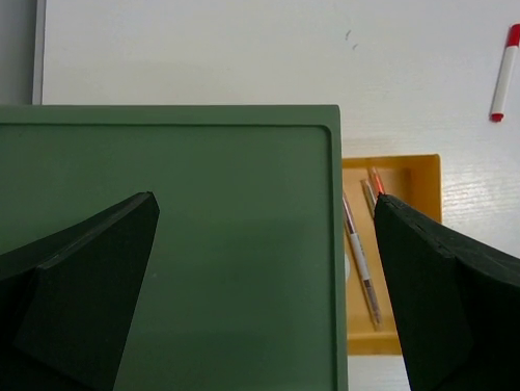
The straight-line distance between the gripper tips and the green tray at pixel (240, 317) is 92 mm.
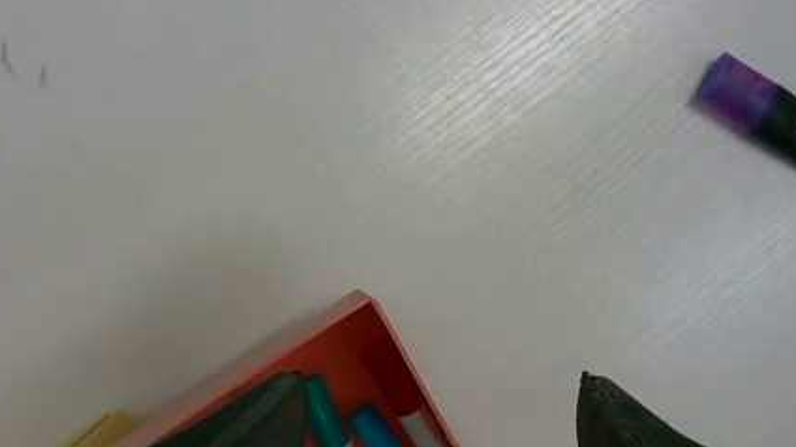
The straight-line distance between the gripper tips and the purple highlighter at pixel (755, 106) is 277 mm.
